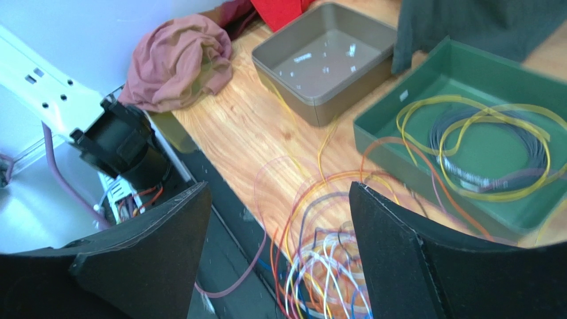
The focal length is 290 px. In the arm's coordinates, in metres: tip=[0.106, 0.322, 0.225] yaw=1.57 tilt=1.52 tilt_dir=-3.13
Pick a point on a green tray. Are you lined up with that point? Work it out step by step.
Green tray: pixel (461, 71)
Going straight down, the gripper lands at: (326, 278)
Gap right in the image ≈ 0.216 m
Gap up in the image ≈ 0.255 m
Image right, in the arm's axes = (cos(yaw), sin(yaw)) = (cos(1.57), sin(1.57)) = (0.001, 1.000)
Image up, in the arm's axes = (-sin(yaw), cos(yaw)) = (-1.000, 0.001)
Move = gap right · image right + gap up · image up = 0.216 · (0.001, 1.000) + 0.255 · (-1.000, 0.001) = (-0.255, 0.216) m
Goal = tip + move = (0.106, 0.322) + (-0.255, 0.216) = (-0.149, 0.538) m
Distance to move = √((-0.255)² + 0.216²) = 0.334 m
Lined up (within 0.02 m)? 0.334 ≥ 0.02, so no
